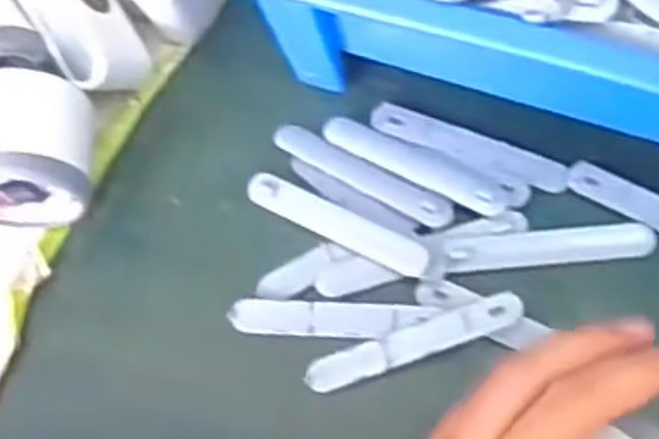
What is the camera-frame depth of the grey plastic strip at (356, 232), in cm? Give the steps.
Edge pixels: (247, 187), (441, 273)
Physical span across the line of sight ≈ 9.5 cm
Span in pixels = √((441 − 247)² + (273 − 187)²) = 212 px
Focal length ≈ 1000 px
Distance = focal length × physical span ÷ span in pixels = 1000 × 9.5 ÷ 212 = 44.8 cm
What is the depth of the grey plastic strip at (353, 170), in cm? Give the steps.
Edge pixels: (274, 131), (452, 221)
Physical span across the line of sight ≈ 9.2 cm
Span in pixels = √((452 − 274)² + (221 − 131)²) = 199 px
Distance = focal length × physical span ÷ span in pixels = 1000 × 9.2 ÷ 199 = 46.2 cm
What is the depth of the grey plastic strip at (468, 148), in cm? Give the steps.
Edge pixels: (370, 114), (567, 182)
Physical span across the line of sight ≈ 9.6 cm
Span in pixels = √((567 − 370)² + (182 − 114)²) = 208 px
Distance = focal length × physical span ÷ span in pixels = 1000 × 9.6 ÷ 208 = 46.2 cm
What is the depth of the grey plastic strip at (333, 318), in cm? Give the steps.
Edge pixels: (230, 308), (430, 316)
Physical span across the line of sight ≈ 8.8 cm
Span in pixels = √((430 − 230)² + (316 − 308)²) = 200 px
Distance = focal length × physical span ÷ span in pixels = 1000 × 8.8 ÷ 200 = 44.0 cm
